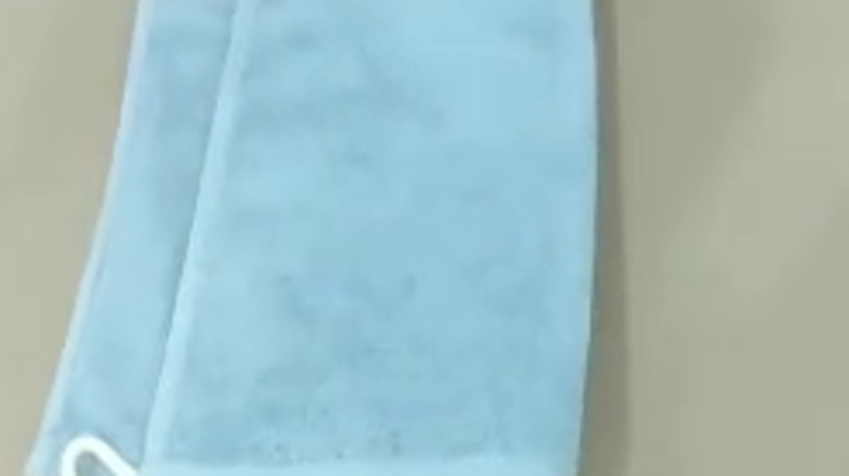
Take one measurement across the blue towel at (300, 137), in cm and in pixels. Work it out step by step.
Real size ≈ 18.5 cm
Edge pixels: (124, 122), (595, 162)
Apparent size = √((595 - 124)² + (162 - 122)²) = 473 px
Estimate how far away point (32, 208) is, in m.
0.469
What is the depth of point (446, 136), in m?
0.472
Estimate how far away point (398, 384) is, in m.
0.422
